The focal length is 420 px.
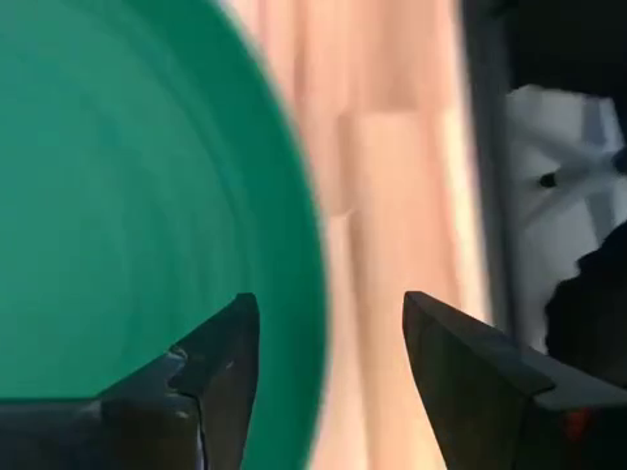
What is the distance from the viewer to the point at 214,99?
5.47 inches

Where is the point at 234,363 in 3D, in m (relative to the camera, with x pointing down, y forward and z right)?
(0.023, 0.075, -0.014)

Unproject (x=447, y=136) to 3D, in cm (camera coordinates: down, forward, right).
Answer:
(-3.8, 16.6, 5.1)

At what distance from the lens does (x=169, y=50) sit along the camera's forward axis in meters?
0.136

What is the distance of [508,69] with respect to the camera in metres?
0.178

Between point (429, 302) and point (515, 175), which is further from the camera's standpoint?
point (515, 175)

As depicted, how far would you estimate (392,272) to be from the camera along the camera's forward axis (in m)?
0.156

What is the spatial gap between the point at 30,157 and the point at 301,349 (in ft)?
0.338

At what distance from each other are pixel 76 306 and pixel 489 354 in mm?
113

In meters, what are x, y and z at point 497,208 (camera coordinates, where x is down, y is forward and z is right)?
(-0.011, 0.171, 0.073)

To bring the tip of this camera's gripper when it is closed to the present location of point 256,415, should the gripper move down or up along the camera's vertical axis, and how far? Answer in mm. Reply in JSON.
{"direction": "down", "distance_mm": 38}

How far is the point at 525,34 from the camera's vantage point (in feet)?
0.594

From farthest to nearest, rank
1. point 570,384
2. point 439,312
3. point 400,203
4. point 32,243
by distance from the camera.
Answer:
1. point 400,203
2. point 32,243
3. point 439,312
4. point 570,384

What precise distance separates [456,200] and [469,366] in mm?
102

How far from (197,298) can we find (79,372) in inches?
1.61

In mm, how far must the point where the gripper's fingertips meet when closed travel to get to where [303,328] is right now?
33

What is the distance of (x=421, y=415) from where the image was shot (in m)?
0.156

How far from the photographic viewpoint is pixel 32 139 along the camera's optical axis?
0.123 m

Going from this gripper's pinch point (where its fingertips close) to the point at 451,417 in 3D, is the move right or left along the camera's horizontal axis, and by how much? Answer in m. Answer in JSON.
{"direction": "right", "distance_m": 0.022}

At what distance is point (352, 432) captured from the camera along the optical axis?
0.148 meters

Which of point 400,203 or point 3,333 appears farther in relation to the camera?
point 400,203

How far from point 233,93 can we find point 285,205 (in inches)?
1.63

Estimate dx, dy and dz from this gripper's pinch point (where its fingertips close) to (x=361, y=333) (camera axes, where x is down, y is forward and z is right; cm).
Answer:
(1.5, 4.1, 1.2)

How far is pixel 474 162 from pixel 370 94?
50 mm

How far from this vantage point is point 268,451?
135 millimetres

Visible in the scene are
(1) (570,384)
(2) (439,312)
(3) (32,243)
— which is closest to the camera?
(1) (570,384)

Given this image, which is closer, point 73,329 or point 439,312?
point 439,312
